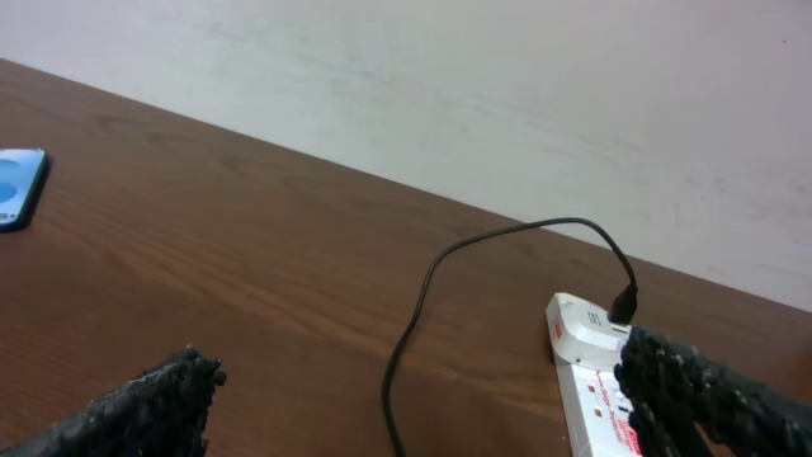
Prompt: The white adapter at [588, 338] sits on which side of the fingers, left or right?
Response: right

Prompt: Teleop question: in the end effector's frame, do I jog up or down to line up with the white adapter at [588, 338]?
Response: down

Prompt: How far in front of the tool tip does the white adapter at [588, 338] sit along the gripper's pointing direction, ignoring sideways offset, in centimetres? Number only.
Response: 18.2

